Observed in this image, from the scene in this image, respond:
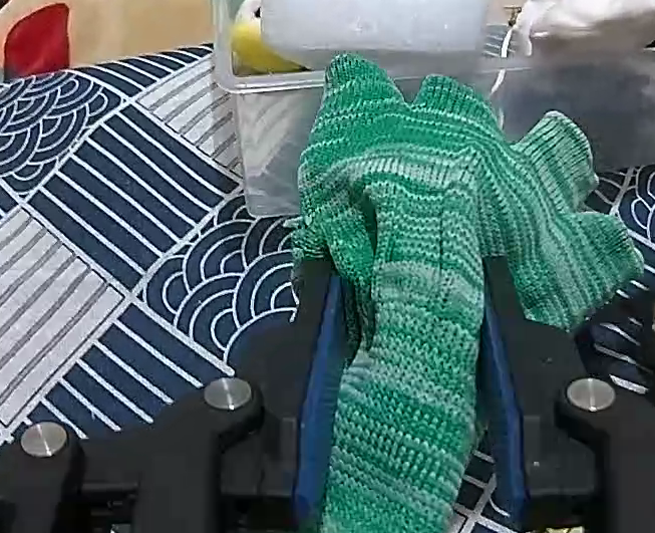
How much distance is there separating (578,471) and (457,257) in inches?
1.88

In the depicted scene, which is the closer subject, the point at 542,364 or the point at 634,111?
the point at 542,364

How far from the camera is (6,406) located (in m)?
0.199

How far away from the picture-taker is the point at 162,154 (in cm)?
26.5

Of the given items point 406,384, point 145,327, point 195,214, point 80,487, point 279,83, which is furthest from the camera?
point 195,214

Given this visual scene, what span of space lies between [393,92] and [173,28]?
0.448m

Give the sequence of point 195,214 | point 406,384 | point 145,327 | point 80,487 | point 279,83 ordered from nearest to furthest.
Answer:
point 80,487 → point 406,384 → point 279,83 → point 145,327 → point 195,214

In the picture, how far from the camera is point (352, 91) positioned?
13.7cm

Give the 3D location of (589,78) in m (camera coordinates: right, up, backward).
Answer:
(0.100, 0.069, -0.212)

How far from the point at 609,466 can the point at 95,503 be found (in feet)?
0.212

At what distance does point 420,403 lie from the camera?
0.322 ft

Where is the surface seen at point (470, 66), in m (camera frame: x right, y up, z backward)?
(0.049, 0.067, -0.197)

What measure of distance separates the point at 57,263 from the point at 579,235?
194 millimetres

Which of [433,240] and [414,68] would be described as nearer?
[433,240]

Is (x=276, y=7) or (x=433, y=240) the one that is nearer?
(x=433, y=240)

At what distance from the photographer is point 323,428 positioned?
9.0 centimetres

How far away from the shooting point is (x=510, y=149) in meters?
0.128

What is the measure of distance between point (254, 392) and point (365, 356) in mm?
27

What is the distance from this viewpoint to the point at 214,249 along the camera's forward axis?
0.242 m

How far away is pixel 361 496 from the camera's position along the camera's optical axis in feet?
0.313

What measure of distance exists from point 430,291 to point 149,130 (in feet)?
0.666

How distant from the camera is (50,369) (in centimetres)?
20.9

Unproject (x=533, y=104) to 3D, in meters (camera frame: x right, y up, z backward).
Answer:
(0.078, 0.060, -0.219)
